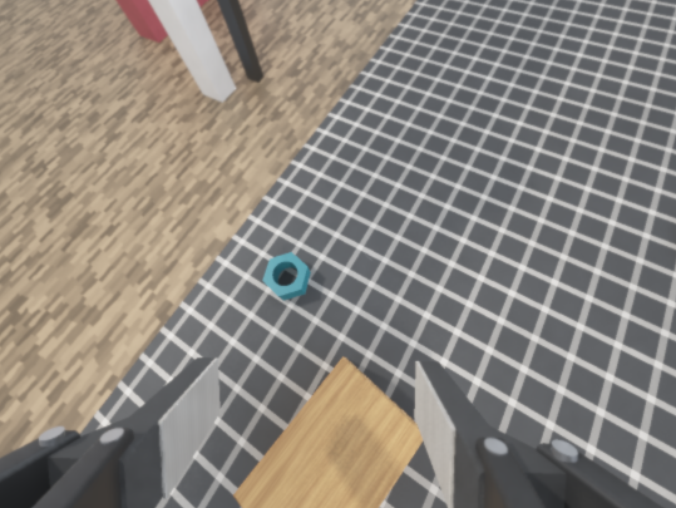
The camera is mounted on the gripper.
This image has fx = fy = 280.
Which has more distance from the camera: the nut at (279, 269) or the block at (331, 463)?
The nut is further away.
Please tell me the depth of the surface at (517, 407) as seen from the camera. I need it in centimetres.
It's about 19.8 cm away.
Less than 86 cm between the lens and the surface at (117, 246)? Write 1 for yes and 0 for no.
0
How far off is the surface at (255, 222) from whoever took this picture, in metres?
It's roughly 0.259 m from the lens.
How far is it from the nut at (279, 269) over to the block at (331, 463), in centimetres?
Just about 13.4 cm.
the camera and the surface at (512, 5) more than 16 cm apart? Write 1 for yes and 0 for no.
1
